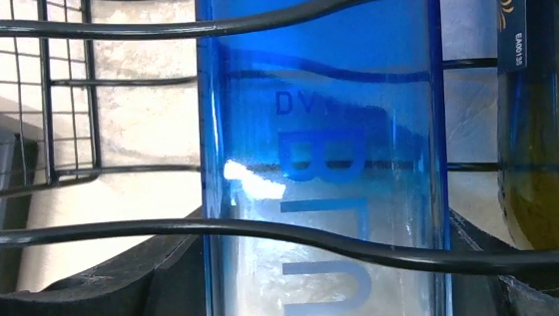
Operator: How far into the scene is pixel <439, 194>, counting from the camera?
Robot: 10.5 cm
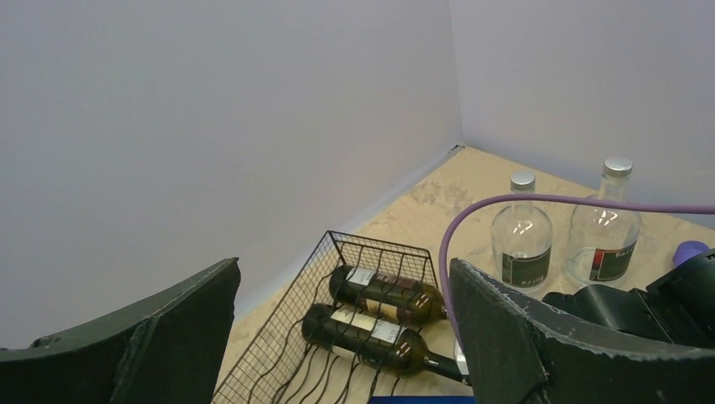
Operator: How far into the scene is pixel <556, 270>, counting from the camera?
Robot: 65.5 cm
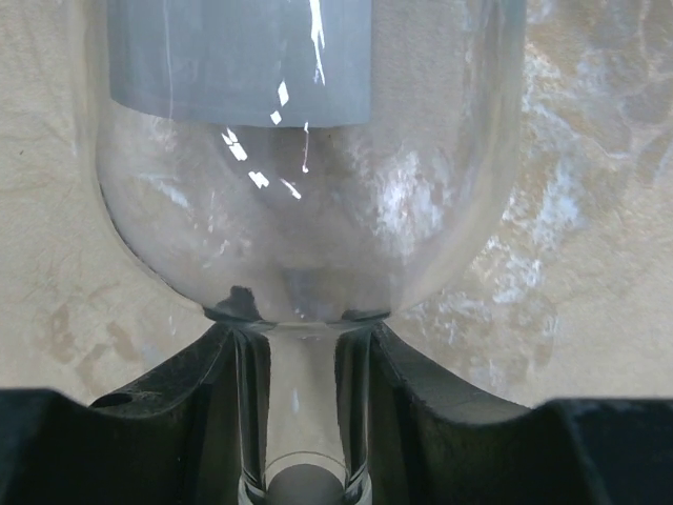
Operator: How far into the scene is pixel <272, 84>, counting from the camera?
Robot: 15.5 cm
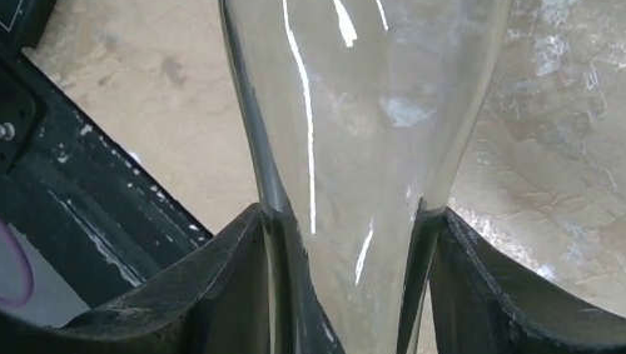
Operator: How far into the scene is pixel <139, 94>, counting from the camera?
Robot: 38.0 cm
